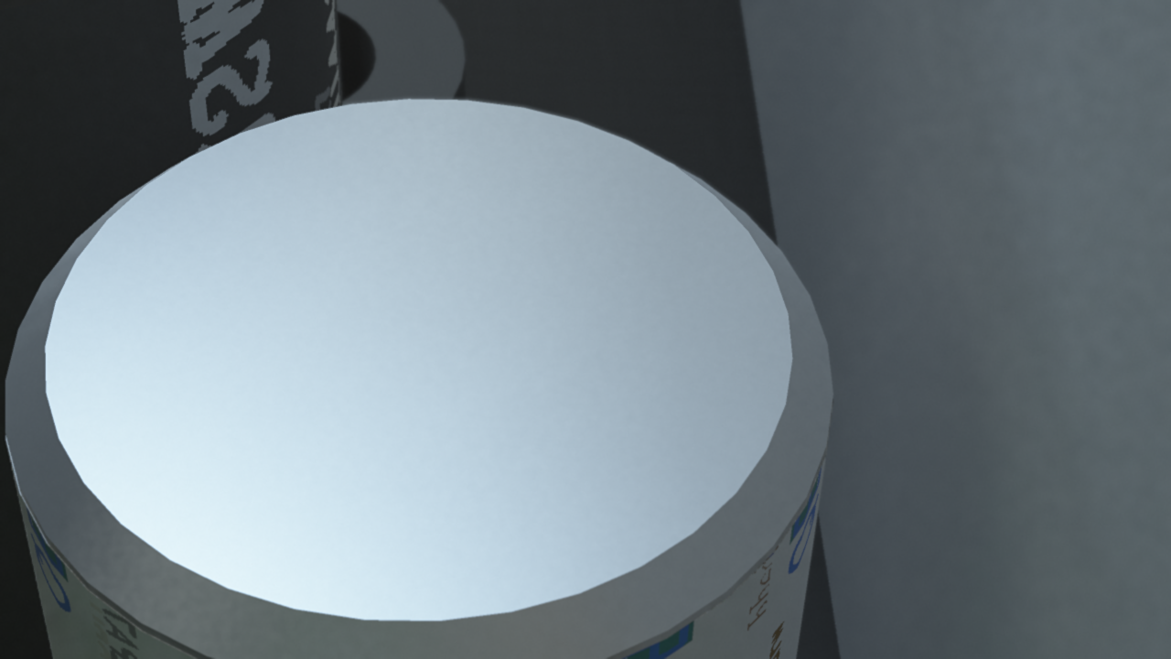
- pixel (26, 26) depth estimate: 9 inches.
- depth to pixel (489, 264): 8 inches.
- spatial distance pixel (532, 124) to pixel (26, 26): 2 inches.
